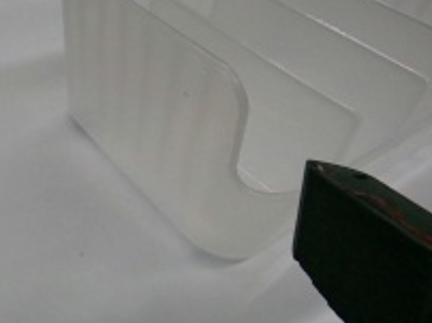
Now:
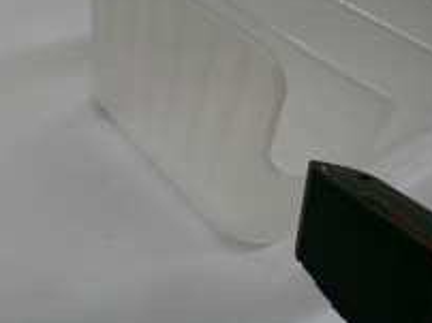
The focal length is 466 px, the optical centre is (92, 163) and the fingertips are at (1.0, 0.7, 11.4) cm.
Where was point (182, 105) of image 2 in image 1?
[153, 122]
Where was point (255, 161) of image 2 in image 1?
[224, 177]
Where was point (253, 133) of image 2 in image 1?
[218, 150]
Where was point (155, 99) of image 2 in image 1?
[127, 116]
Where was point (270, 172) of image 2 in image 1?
[238, 188]
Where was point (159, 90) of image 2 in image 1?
[131, 107]
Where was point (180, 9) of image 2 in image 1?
[146, 28]
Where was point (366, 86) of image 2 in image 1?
[333, 100]
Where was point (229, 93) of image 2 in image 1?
[196, 110]
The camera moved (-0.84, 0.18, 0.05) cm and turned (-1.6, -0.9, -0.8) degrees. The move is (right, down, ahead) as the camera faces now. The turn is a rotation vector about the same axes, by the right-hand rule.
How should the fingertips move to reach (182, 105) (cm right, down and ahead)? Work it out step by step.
In image 1: (153, 122)
Lens distortion: small
Without the rotation = (153, 122) rotated by (1.6, 0.9, 0.8) degrees = (161, 110)
Parallax in x = 161 − 182 = -21 px
Pixels from centre = 161 − 92 = 69 px
Depth = (focal length × move right − pixels from centre × move ahead) / parallax = (466 × (-0.84) − 69 × 0.05) / (-21) = (-391.44 − 3.45) / (-21) = -394.89 / (-21) = 18.8 cm
Right of the camera = (x − centre x) × depth / focal length = (182 − 92) × 18.8 / 466 = 3.6 cm
Down from the camera = (y − centre y) × depth / focal length = (105 − 163) × 18.8 / 466 = -2.3 cm
Offset = (right, down, depth) − fingertips = (3.6, -2.3, 18.8) − (1.0, 0.7, 11.4) = (2.6, -3.0, 7.4) cm
Would closing now pinch that exact spot? no
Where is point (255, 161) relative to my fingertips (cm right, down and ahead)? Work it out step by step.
In image 1: (224, 177)
Lens distortion: small
Without the rotation = (224, 177) rotated by (1.6, 0.9, 0.8) degrees = (232, 166)
Parallax in x = 232 − 255 = -23 px
Pixels from centre = 232 − 92 = 140 px
Depth = (focal length × move right − pixels from centre × move ahead) / parallax = (466 × (-0.84) − 140 × 0.05) / (-23) = (-391.44 − 7) / (-23) = -398.44 / (-23) = 17.3 cm
Right of the camera = (x − centre x) × depth / focal length = (255 − 92) × 17.3 / 466 = 6.1 cm
Down from the camera = (y − centre y) × depth / focal length = (161 − 163) × 17.3 / 466 = -0.1 cm
Offset = (right, down, depth) − fingertips = (6.1, -0.1, 17.3) − (1.0, 0.7, 11.4) = (5.1, -0.8, 5.9) cm
Would closing now pinch that exact spot? no
